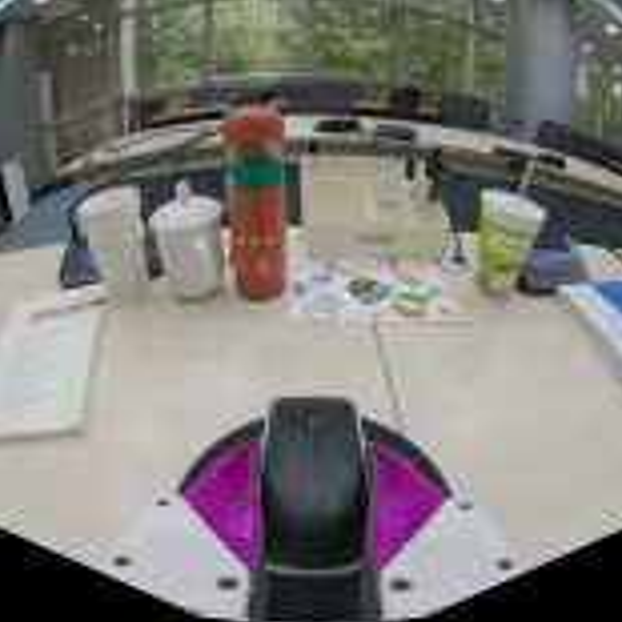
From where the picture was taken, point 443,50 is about 3.8m away.
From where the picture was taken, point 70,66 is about 3.1m away.
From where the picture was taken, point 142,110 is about 3.5m away.
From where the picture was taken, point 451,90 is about 4.3m away.
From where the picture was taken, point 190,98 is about 3.4m away.
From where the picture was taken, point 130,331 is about 0.4m away.
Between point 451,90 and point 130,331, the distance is 5.7m.
